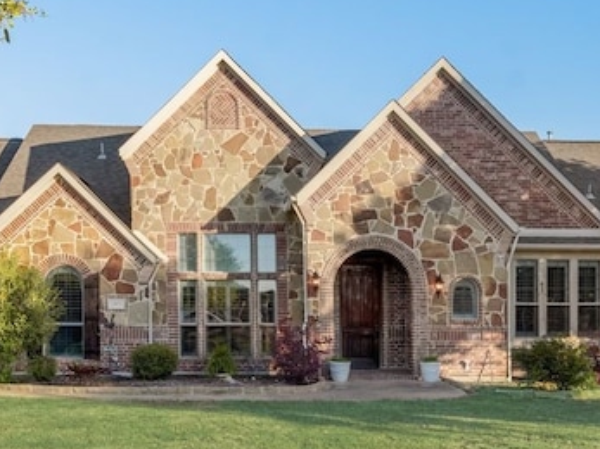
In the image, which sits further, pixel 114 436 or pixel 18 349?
pixel 18 349

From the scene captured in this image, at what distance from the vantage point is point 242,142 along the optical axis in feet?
63.5

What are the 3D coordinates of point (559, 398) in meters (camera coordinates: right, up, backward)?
(4.71, -3.16, -15.04)

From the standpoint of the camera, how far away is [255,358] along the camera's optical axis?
18934 millimetres

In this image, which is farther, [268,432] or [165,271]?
[165,271]

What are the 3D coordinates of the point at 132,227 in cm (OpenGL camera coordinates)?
(-388, -6, -1925)

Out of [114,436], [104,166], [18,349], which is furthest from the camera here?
[104,166]

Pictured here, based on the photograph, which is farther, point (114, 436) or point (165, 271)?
point (165, 271)

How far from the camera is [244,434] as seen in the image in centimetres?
1067

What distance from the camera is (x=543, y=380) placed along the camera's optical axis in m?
17.1

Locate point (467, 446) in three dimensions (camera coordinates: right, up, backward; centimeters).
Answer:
(200, -265, -984)

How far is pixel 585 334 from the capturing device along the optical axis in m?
19.4

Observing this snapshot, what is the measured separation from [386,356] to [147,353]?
18.7ft

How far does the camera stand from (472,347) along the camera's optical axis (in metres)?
17.9

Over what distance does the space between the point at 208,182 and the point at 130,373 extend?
184 inches

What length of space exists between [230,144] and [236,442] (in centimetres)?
1038

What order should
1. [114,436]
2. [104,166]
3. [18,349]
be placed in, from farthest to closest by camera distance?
1. [104,166]
2. [18,349]
3. [114,436]

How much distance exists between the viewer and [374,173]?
58.5 feet

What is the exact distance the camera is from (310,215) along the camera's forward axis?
17690mm

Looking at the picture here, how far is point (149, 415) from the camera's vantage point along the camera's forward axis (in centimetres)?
1255

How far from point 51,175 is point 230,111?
14.1 ft

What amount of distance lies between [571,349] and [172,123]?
33.1 ft

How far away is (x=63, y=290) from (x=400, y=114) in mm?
8316
